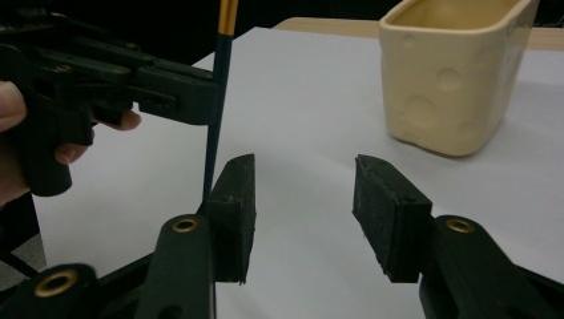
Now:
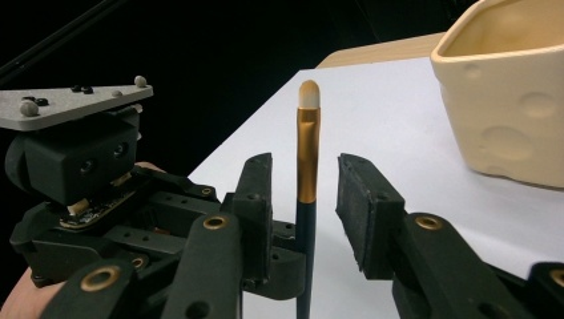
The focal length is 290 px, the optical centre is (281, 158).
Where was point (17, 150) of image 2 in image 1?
out of view
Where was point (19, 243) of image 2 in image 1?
moved
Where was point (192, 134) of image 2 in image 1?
hidden
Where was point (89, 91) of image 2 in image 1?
moved
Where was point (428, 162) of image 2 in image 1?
[358, 126]
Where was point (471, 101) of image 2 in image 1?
[402, 69]
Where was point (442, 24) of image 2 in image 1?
hidden
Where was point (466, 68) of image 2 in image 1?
[404, 37]
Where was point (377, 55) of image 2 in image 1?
[331, 28]
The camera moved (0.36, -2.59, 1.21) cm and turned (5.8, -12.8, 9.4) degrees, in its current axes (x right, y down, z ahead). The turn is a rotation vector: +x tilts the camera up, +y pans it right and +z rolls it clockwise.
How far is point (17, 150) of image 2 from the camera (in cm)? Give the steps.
In image 1: out of view, so can't triangulate
Estimated depth: about 12.5 cm
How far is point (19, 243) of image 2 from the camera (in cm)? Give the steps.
In image 1: it moved, so can't triangulate
Estimated depth: about 12.2 cm
